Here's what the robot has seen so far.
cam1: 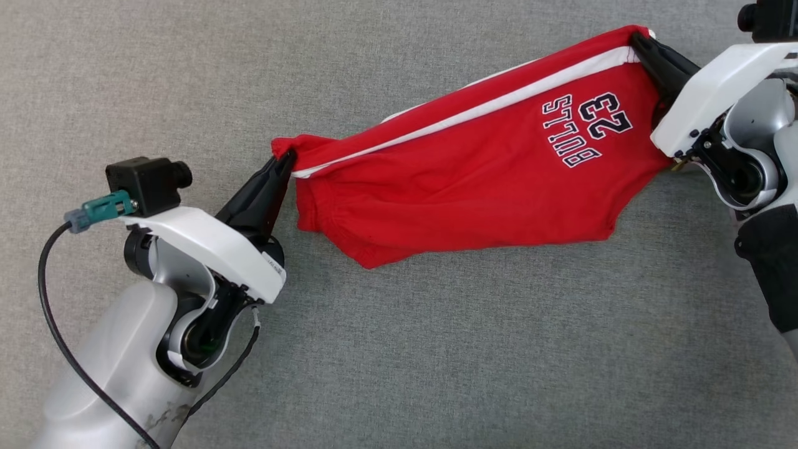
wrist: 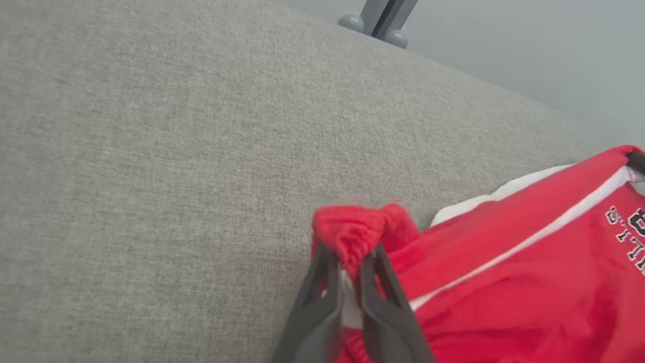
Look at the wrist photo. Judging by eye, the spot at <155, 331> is 11.7 centimetres from the camera.
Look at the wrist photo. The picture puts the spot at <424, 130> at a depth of 24.1 centimetres.
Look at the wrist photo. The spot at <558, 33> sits 59.7 centimetres from the camera.
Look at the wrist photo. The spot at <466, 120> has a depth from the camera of 27.5 centimetres.
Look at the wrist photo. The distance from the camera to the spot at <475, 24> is 59.3 centimetres.
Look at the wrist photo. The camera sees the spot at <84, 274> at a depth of 12.1 centimetres.
